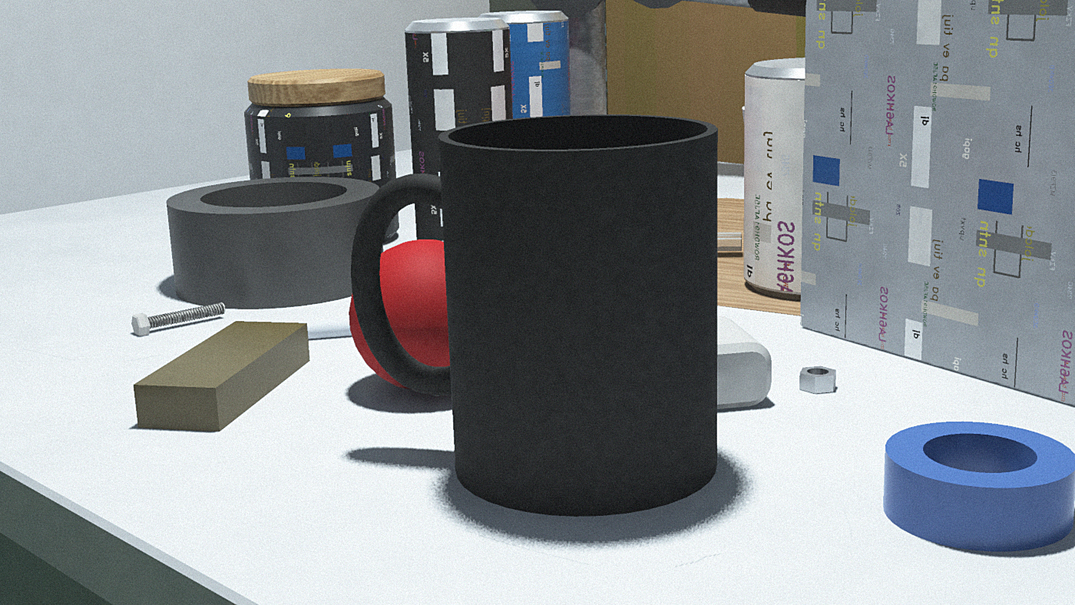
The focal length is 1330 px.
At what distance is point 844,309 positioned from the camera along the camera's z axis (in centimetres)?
56.7

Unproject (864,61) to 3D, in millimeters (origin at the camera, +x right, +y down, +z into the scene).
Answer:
(132, -97, 535)

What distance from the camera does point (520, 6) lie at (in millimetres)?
4706

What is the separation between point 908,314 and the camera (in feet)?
1.763

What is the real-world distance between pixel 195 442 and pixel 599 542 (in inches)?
6.63

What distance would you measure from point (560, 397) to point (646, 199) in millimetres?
64

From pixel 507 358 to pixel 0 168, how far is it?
660mm

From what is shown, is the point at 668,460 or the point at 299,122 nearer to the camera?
the point at 668,460

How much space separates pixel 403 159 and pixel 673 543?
2.604 ft

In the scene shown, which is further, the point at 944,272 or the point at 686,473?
the point at 944,272

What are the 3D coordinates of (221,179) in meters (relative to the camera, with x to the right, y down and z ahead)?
(-0.253, -0.099, 1.059)

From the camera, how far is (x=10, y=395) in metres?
0.535

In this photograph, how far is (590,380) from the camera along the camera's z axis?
390 millimetres

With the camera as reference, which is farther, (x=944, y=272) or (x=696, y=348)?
(x=944, y=272)

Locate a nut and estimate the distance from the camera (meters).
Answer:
(818, 379), 0.502 meters

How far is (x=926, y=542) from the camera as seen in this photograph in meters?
0.376

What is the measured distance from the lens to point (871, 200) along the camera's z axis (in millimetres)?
544

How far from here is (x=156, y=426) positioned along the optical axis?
19.26 inches
